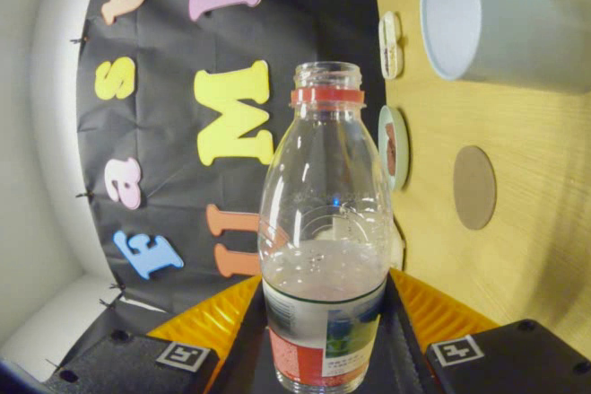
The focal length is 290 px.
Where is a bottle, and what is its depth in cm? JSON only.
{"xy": [325, 202], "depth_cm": 9.9}
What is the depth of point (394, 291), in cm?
10.8
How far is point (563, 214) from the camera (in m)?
0.144
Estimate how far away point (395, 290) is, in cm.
10.8
